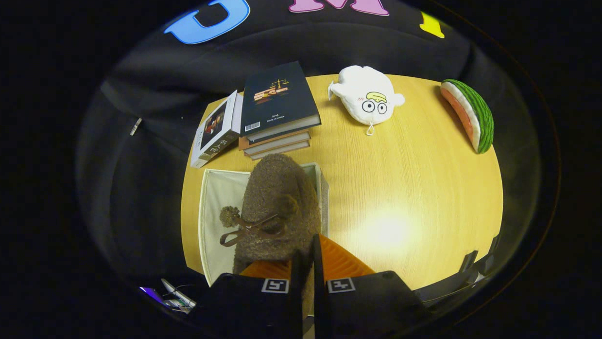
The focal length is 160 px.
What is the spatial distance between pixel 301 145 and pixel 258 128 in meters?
0.127

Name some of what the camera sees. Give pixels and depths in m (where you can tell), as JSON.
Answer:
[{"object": "light wooden table", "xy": [406, 187], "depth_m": 0.308}, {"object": "fuzzy brown shoe", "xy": [280, 202], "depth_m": 0.129}, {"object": "white boxed book", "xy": [217, 129], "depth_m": 0.390}, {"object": "watermelon-slice plush", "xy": [472, 114]}, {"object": "white plush toy", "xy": [367, 95], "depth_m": 0.303}, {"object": "open storage box", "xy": [215, 211], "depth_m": 0.254}]

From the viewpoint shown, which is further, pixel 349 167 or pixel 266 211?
pixel 349 167

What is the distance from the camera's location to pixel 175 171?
2.550 feet

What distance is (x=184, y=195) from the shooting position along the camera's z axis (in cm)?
50.0

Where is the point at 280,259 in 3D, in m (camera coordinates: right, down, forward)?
(-0.015, 0.073, 0.095)

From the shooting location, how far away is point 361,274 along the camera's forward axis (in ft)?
0.226

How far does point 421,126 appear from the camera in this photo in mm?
343

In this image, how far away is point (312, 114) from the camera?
29.0 centimetres

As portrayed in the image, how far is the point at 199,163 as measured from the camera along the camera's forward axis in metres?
0.475

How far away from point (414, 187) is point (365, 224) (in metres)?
0.154

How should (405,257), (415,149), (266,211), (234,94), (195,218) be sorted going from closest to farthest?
1. (266,211)
2. (405,257)
3. (415,149)
4. (234,94)
5. (195,218)

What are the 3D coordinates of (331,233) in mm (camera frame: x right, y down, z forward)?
(66, 162, 324)

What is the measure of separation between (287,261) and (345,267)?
4.1 centimetres

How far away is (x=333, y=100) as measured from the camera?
0.440m

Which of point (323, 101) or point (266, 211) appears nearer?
point (266, 211)

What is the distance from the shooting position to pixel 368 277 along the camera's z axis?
0.059m

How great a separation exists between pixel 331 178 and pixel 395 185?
15.3 centimetres
